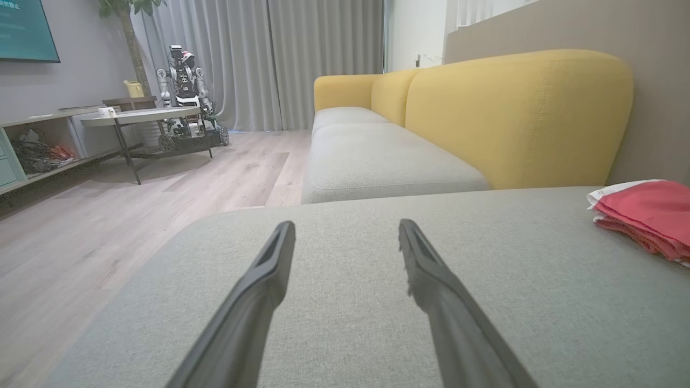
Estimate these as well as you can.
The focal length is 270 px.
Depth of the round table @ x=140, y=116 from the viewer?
around 177.9 centimetres
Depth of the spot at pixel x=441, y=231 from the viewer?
around 40.9 centimetres
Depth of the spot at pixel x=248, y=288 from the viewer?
around 7.2 centimetres
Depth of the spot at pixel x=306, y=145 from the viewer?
around 275.2 centimetres
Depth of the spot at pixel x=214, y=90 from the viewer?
around 368.7 centimetres
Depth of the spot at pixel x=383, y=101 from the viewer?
around 226.9 centimetres
